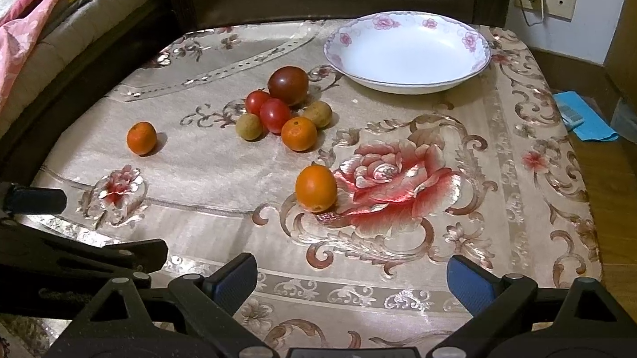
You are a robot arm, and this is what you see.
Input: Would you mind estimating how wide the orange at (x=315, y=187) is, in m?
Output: 0.031 m
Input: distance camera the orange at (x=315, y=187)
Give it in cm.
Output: 23.0 cm
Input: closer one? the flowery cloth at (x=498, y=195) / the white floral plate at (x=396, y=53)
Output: The flowery cloth
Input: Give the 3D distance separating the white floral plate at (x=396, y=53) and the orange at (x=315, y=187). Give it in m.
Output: 0.224 m
